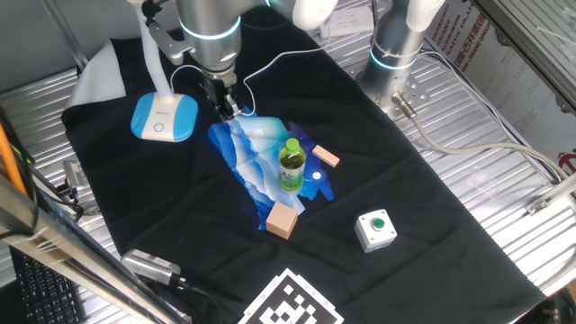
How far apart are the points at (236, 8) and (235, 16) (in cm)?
1.4
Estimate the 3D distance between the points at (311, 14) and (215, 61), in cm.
19.8
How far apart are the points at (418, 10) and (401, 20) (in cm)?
5.7
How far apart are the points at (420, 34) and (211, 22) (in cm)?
57.1
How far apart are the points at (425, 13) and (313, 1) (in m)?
0.42
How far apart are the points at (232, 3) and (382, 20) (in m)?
0.51
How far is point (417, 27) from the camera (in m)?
0.97
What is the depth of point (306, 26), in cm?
65.4
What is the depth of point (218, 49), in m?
0.71
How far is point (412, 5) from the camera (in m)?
0.90
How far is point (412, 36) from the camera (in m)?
0.99
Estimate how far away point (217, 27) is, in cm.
66.1
